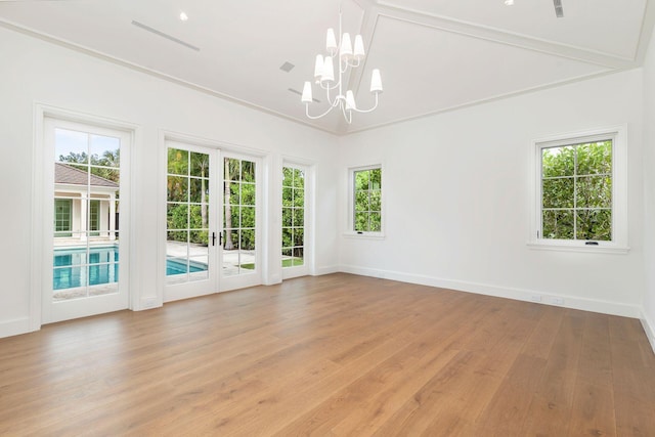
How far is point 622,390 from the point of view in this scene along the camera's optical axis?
2209 millimetres

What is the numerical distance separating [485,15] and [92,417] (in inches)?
195

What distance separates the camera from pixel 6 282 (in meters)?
3.13

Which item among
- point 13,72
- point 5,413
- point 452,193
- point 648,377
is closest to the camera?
point 5,413

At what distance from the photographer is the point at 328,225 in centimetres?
670

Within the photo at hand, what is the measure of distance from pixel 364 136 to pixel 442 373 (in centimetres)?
502

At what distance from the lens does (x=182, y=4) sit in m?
3.32

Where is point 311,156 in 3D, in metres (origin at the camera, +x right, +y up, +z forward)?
(-0.32, 1.27, 6.34)

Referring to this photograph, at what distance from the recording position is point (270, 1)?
3438 millimetres

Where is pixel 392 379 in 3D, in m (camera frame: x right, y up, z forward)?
(0.49, -1.21, 2.34)

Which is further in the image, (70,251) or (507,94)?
(507,94)

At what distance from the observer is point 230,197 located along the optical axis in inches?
203

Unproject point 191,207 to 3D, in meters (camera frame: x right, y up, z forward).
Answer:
(-2.03, 0.17, 4.67)

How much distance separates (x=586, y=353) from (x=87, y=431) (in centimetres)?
383

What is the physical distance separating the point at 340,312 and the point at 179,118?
3.49 m

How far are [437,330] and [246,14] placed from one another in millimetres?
4138

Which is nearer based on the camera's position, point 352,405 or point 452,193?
point 352,405

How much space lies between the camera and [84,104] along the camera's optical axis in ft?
11.8

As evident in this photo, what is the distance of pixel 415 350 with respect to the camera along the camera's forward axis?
9.37 feet

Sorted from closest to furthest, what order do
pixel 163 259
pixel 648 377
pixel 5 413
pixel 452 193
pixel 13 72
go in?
pixel 5 413 < pixel 648 377 < pixel 13 72 < pixel 163 259 < pixel 452 193

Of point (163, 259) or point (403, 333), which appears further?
point (163, 259)

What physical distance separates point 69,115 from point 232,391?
11.6ft

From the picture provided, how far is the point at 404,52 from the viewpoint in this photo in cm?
434
